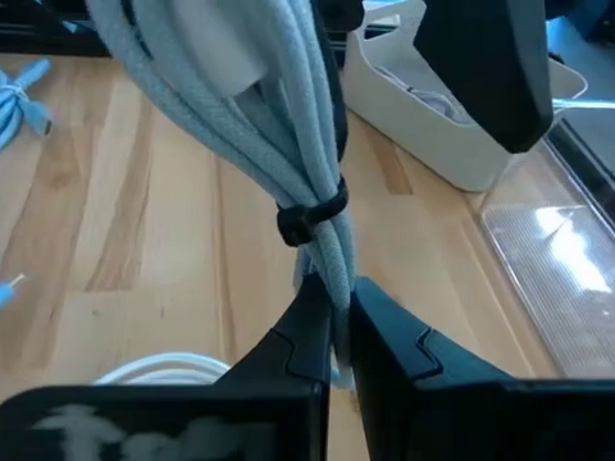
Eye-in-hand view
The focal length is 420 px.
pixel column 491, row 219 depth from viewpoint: 35.4 cm
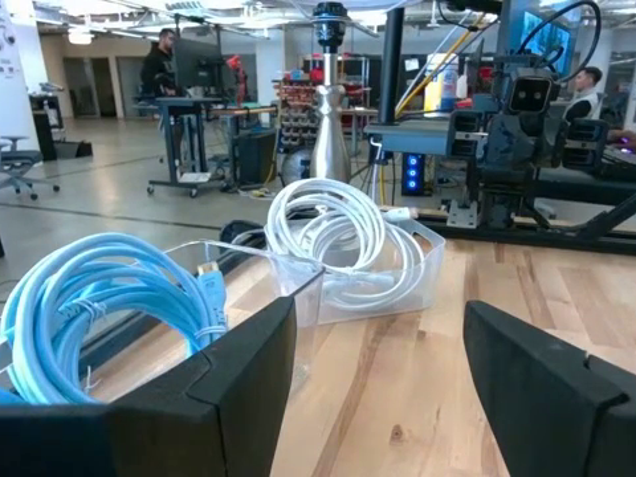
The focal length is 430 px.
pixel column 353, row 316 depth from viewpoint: 44.7 cm
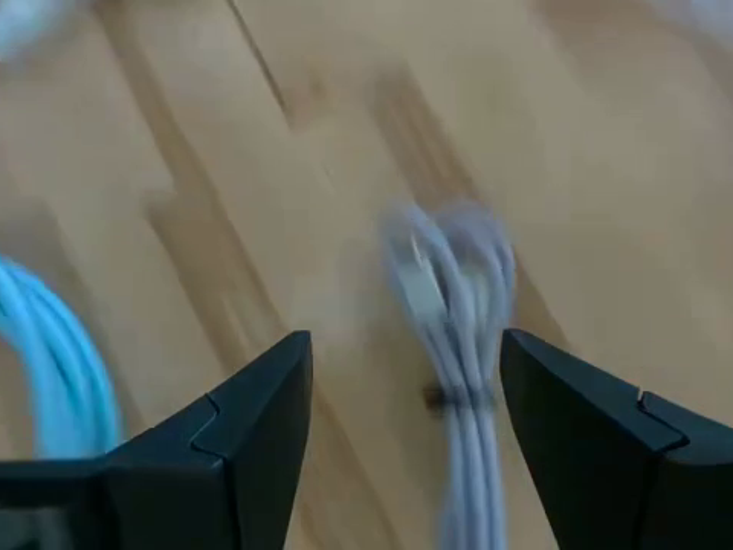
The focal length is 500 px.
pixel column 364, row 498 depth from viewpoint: 15.1 cm
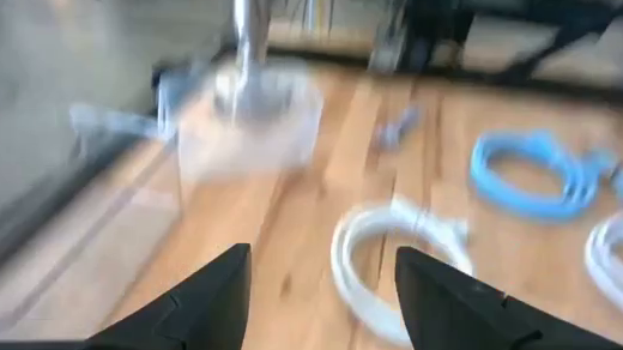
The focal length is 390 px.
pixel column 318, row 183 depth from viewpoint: 46.1 cm
